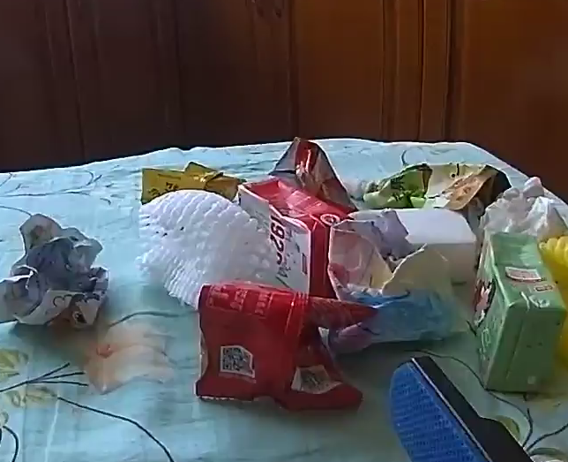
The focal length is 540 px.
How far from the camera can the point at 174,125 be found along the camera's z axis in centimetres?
176.8

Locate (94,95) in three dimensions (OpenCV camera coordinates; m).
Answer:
(-0.566, -0.413, 1.546)

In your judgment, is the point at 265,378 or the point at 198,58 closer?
the point at 265,378

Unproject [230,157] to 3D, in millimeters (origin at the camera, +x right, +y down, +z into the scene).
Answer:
(-53, -74, 545)

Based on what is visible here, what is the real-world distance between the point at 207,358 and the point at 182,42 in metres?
1.57

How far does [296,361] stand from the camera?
0.743 feet

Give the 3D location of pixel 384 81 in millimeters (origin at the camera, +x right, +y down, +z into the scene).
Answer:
(222, -310, 1119)

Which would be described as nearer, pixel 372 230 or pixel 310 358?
pixel 310 358

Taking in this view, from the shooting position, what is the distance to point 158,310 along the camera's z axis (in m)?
0.31

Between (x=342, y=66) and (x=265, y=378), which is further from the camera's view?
(x=342, y=66)

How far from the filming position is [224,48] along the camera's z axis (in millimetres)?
1490

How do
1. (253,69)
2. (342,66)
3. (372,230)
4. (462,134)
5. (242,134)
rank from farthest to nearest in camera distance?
(242,134), (253,69), (342,66), (462,134), (372,230)

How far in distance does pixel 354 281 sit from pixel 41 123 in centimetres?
144.3

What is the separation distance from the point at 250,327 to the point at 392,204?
229mm

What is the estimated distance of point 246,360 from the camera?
233mm

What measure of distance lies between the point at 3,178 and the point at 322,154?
0.31 m

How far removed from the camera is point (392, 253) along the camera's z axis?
0.29 m

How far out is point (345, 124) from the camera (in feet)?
4.10

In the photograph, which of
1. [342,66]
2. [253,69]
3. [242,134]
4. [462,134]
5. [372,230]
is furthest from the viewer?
[242,134]

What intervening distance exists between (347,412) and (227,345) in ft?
0.21

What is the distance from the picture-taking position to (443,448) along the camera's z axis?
9.5 centimetres

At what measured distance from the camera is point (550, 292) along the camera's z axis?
246 millimetres

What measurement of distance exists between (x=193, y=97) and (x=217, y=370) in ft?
5.09
